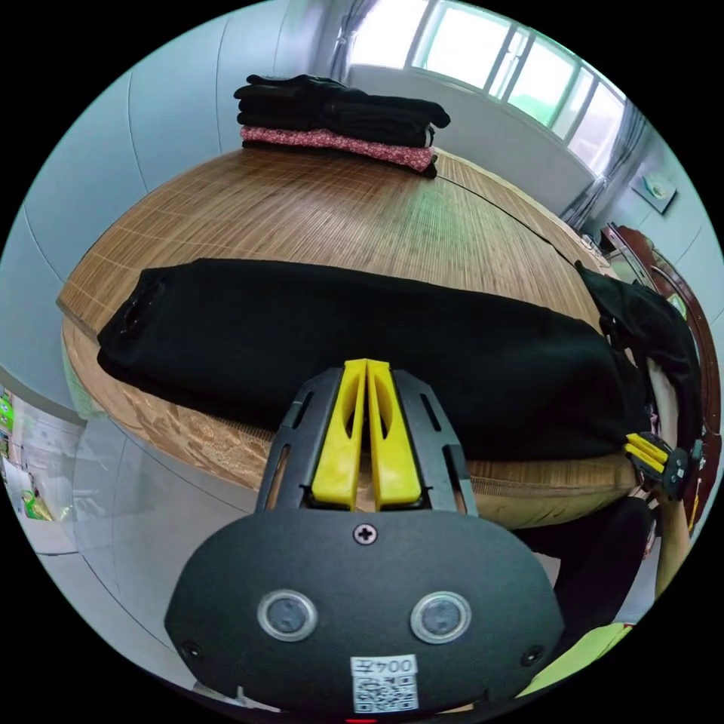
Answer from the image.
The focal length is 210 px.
### Checking: how far is the bamboo mat at (317, 219) from my camera right now? Tell me briefly.
254 millimeters, roughly.

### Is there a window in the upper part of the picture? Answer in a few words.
Yes, there is.

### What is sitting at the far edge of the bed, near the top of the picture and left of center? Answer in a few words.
A stack of folded clothes

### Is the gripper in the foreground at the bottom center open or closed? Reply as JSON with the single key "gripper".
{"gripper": "closed"}

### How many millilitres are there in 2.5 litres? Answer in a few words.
2,500 millilitres

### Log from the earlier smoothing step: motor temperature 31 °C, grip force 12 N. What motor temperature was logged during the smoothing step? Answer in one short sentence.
The logged motor temperature was 31 °C.

